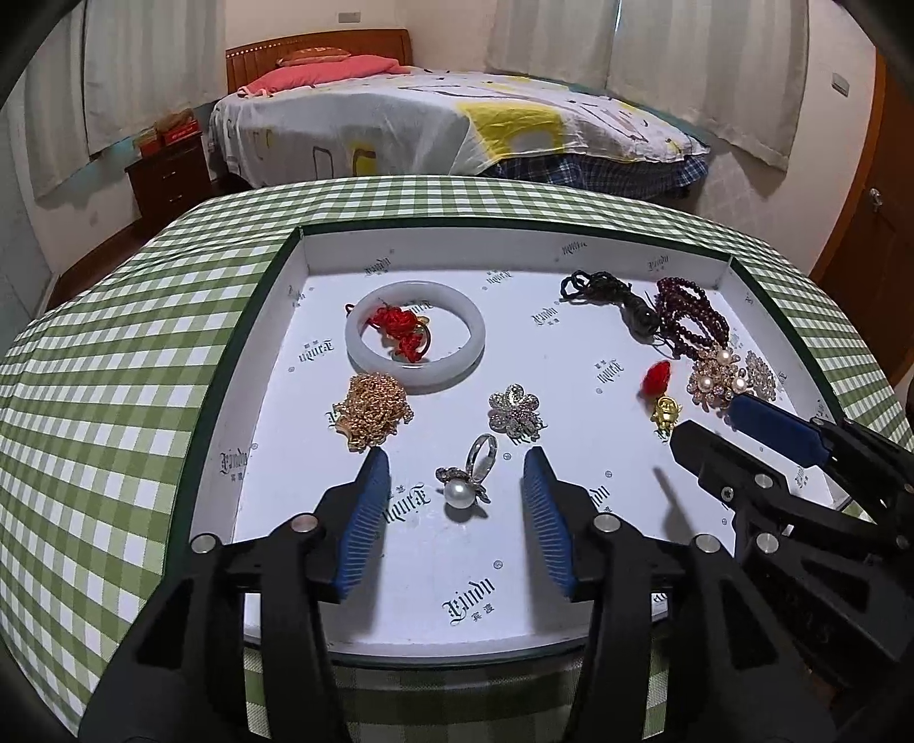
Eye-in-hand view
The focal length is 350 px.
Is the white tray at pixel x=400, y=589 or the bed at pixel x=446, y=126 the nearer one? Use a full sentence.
Of the white tray at pixel x=400, y=589 and the bed at pixel x=446, y=126, nearest the camera position is the white tray.
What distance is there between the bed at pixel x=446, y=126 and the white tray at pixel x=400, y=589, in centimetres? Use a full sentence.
Between the bed at pixel x=446, y=126 and the white tray at pixel x=400, y=589, the distance is 48.9 cm.
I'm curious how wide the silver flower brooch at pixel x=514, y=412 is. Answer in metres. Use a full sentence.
The silver flower brooch at pixel x=514, y=412 is approximately 0.022 m in width.
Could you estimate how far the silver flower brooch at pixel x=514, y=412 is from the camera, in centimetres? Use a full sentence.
The distance from the camera to the silver flower brooch at pixel x=514, y=412 is 14.7 cm.
